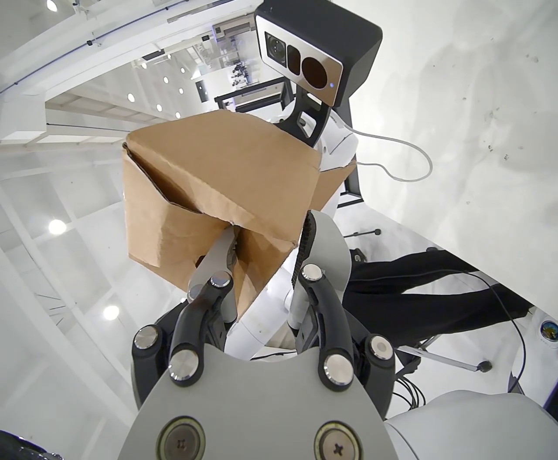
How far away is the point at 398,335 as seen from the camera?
2.371 feet

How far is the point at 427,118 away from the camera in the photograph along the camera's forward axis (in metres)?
0.286

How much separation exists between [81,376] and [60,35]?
5129 mm

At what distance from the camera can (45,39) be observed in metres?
2.547

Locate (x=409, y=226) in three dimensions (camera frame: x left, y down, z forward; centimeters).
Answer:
(-28.7, 1.0, 39.9)

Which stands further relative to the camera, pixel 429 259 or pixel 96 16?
pixel 96 16

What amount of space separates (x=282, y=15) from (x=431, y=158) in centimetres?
30.2

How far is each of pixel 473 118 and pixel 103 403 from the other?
5275 millimetres

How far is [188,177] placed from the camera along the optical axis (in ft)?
0.357

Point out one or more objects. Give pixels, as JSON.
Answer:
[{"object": "carton", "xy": [209, 182]}]

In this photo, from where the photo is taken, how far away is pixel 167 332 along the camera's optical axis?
3.08 inches

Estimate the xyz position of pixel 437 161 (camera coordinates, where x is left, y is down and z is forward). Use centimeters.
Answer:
(-25.6, -8.8, 29.2)

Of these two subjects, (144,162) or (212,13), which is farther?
(212,13)

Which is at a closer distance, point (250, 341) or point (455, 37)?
point (455, 37)

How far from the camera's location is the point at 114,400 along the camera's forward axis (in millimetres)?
3338

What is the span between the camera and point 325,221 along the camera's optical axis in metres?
0.122

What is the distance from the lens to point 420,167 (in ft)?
1.087

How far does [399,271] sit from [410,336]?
26.9cm
